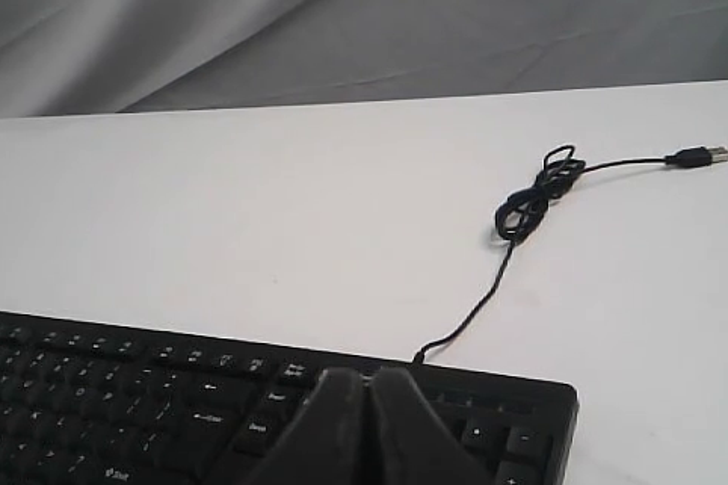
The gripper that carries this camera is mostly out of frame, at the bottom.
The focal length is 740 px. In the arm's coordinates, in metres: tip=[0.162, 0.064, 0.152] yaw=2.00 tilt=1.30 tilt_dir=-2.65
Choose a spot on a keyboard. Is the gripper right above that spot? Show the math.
Keyboard: at (46, 449)
Going straight down, the gripper lands: below the image
Gap right in the image ≈ -0.184 m
Gap up in the image ≈ 0.161 m
Image right, in the arm's axes = (cos(yaw), sin(yaw)) = (cos(2.00), sin(2.00)) = (-0.416, 0.909)
Image up, in the arm's axes = (-sin(yaw), cos(yaw)) = (-0.909, -0.416)
Move = gap right × image right + gap up × image up = -0.184 × (-0.416, 0.909) + 0.161 × (-0.909, -0.416) = (-0.070, -0.234) m
Goal = tip + move = (0.162, 0.064) + (-0.070, -0.234) = (0.092, -0.170) m
Length of the move = √((-0.070)² + (-0.234)²) = 0.244 m
Lined up (within 0.02 m)? 0.244 ≥ 0.02, so no
